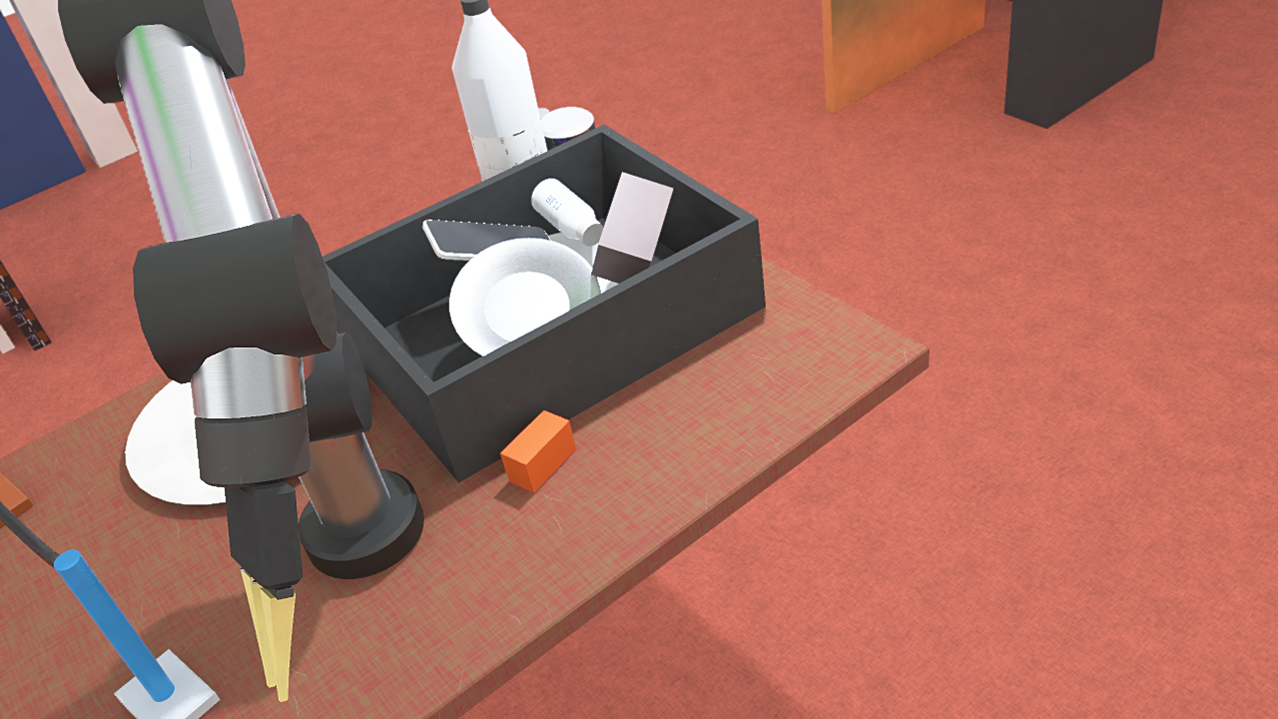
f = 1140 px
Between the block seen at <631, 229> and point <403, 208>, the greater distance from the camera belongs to point <403, 208>.
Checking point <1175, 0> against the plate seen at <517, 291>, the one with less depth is the plate seen at <517, 291>.
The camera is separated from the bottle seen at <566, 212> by 131 cm.
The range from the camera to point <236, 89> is 389 cm.
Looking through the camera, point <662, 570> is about 206 cm away.
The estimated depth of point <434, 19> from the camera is 410 cm.
